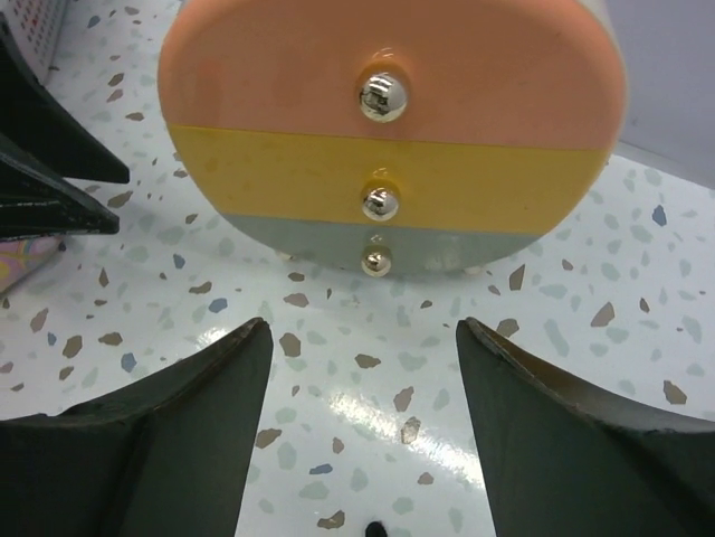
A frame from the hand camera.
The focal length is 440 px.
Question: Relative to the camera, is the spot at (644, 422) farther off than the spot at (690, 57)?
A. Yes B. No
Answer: B

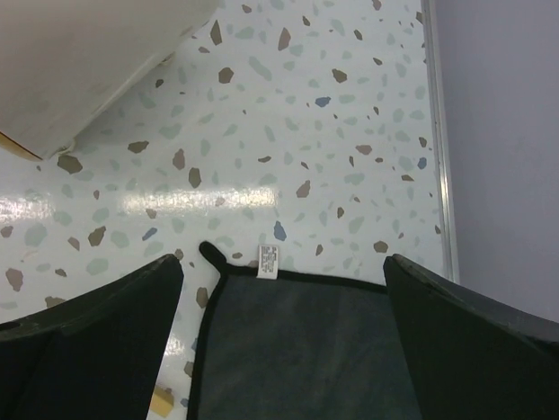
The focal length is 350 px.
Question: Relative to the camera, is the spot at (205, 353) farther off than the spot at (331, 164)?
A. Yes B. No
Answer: B

